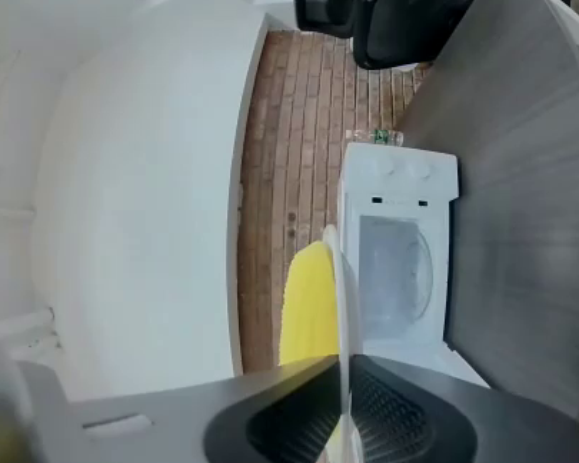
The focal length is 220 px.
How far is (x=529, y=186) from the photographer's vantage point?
18.6 centimetres

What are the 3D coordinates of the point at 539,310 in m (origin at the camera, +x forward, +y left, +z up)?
(0.150, -0.323, -0.102)

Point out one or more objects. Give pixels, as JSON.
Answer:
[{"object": "corn", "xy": [310, 312]}, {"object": "microwave", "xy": [395, 269]}, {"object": "plate", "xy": [340, 317]}]

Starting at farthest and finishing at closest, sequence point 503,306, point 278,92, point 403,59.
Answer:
point 278,92 → point 403,59 → point 503,306

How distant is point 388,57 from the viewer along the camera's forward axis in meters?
0.504

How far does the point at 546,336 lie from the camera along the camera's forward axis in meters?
0.129

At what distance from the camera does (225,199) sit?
0.854 meters

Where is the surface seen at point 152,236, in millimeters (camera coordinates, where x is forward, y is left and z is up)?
(911, 591, -12)

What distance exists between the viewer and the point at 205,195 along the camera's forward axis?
34.31 inches

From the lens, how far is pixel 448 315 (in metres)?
0.374

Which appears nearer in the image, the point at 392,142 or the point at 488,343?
the point at 488,343

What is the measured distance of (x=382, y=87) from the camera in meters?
0.907

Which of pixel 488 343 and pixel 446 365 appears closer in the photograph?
pixel 488 343

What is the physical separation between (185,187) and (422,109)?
919 mm

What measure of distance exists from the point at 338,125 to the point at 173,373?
135.6cm

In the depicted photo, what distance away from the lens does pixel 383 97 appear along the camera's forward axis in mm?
902

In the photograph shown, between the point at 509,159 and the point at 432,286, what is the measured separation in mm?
300

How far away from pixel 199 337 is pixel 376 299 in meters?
0.733
